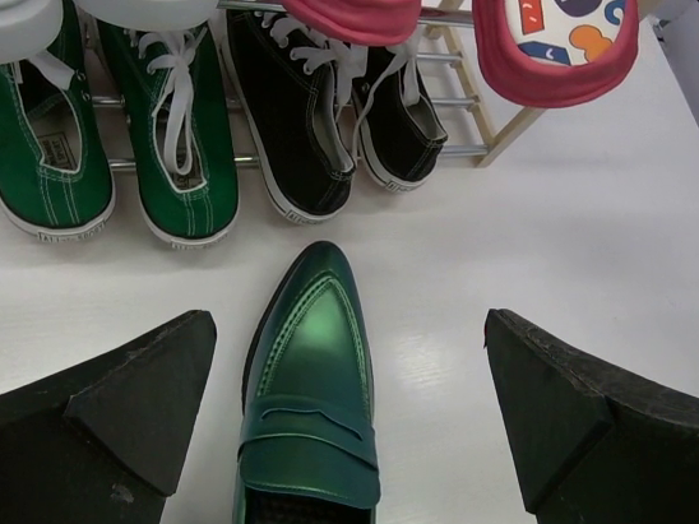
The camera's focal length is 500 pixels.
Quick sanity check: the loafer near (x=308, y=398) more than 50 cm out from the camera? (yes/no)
No
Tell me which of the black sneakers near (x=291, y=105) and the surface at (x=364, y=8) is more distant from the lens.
The black sneakers near (x=291, y=105)
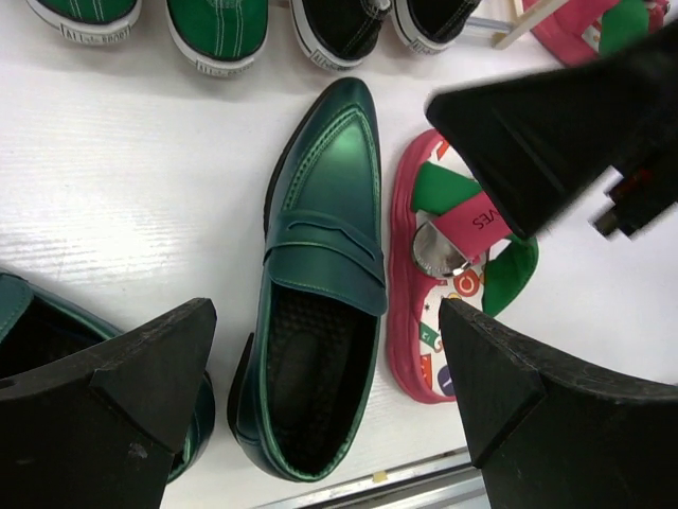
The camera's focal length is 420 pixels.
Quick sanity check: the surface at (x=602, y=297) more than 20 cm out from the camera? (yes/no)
Yes
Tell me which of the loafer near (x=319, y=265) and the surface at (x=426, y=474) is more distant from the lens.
The surface at (x=426, y=474)
